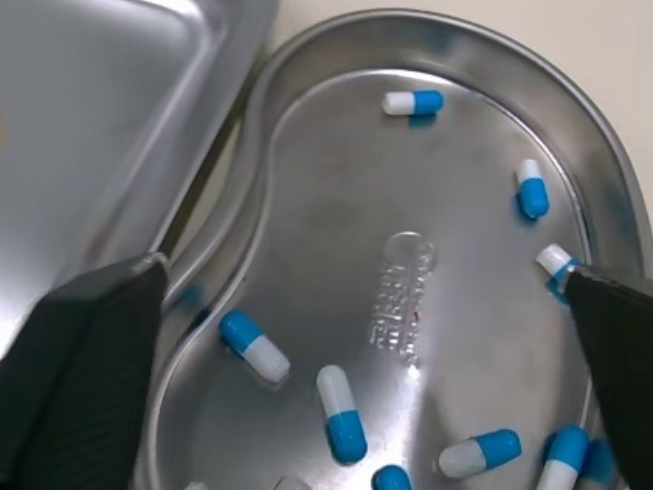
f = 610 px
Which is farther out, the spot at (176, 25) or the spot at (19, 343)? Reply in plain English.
The spot at (176, 25).

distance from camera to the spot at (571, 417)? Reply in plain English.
15cm, roughly.

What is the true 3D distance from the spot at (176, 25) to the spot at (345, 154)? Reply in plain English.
About 8cm, straight-line.

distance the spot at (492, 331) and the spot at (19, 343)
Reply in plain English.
13cm or so.

